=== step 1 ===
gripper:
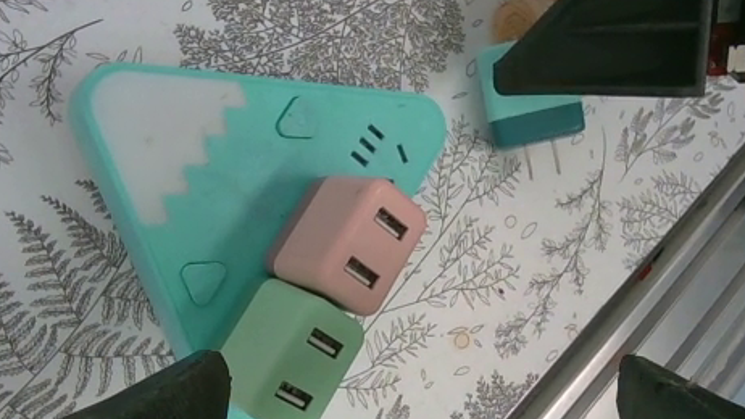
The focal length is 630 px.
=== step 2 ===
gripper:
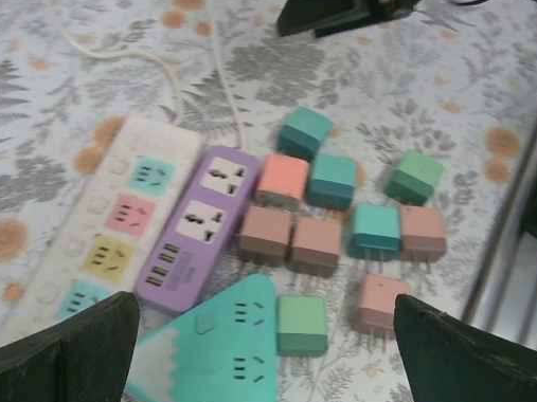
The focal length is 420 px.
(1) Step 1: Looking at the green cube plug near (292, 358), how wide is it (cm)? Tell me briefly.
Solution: About 3.6cm across.
